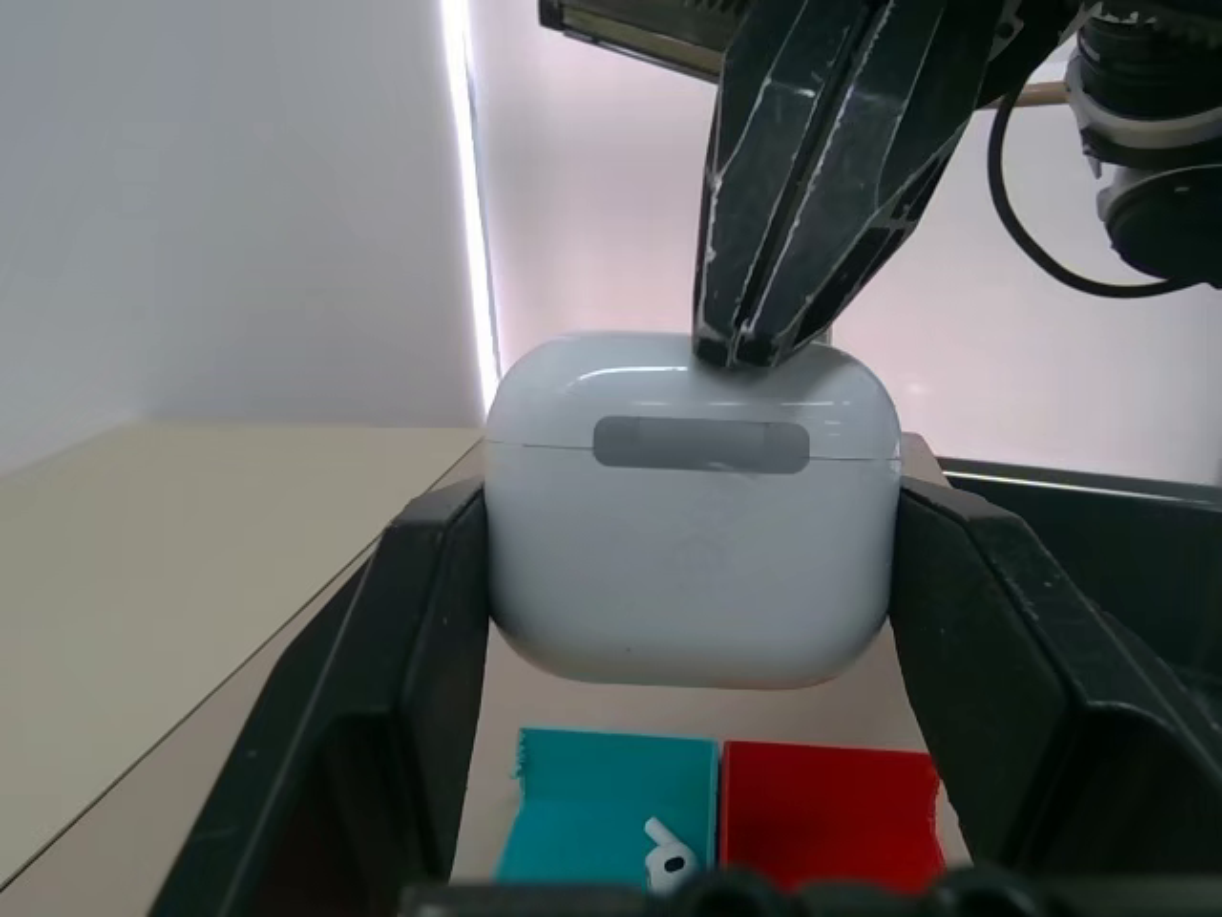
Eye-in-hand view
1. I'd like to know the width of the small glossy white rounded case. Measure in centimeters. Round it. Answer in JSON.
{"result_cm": 5}
